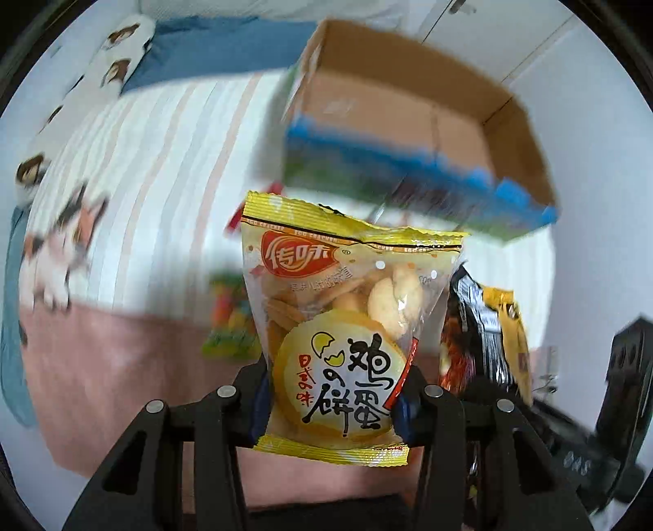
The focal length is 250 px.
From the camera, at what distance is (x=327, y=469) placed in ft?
0.76

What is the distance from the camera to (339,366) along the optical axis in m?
0.08

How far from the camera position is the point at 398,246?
0.300ft

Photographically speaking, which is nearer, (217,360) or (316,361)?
(316,361)

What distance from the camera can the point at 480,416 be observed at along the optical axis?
6.7cm

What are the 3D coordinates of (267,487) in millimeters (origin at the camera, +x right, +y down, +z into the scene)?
(-77, 238, 214)

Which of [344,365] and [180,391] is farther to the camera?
[180,391]

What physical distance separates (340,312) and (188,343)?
7.26 inches

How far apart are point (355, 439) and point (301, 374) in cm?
3.4

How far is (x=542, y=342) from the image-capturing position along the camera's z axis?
0.33 metres

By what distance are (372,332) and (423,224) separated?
244 millimetres

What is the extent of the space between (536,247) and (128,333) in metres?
0.59

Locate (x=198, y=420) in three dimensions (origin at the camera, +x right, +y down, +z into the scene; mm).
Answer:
(-41, 42, 61)

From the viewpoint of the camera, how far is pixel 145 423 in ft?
0.18

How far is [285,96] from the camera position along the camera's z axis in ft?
0.85

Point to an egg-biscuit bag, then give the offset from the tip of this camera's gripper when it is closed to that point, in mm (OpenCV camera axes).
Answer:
[346,323], offset (5, -21, -46)

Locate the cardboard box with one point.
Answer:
(407, 106)

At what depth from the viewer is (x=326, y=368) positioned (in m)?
0.08
